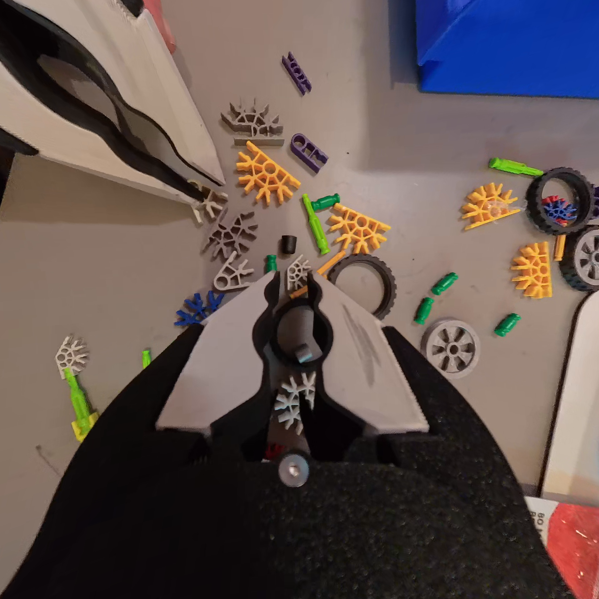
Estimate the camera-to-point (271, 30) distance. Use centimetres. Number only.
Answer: 15.6
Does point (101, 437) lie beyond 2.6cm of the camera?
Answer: yes
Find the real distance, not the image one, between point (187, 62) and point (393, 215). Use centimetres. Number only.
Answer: 14.9
